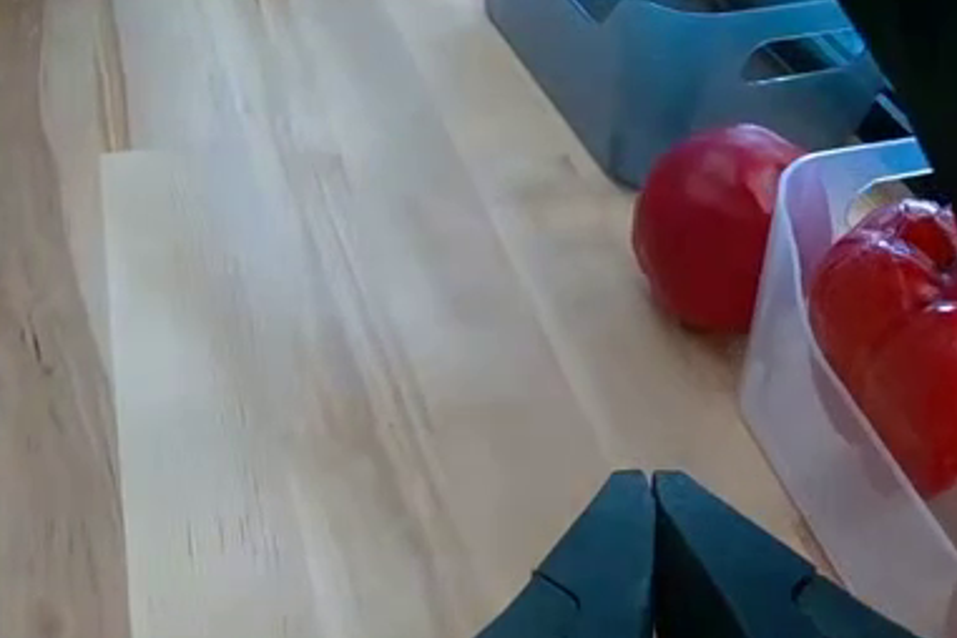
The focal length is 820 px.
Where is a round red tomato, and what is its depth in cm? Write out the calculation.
Location: (707, 202)
Edge pixels: (676, 317), (734, 127)
Size in the image = √((734 - 676)² + (317 - 127)²) = 199 px
Physical size ≈ 6.4 cm
Distance from the camera = focal length × physical size / size in the image = 820 × 6.4 / 199 = 26.4 cm
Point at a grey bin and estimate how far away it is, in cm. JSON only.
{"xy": [661, 26], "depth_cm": 27.3}
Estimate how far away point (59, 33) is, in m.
0.361
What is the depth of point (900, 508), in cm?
19.2
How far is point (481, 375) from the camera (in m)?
0.267
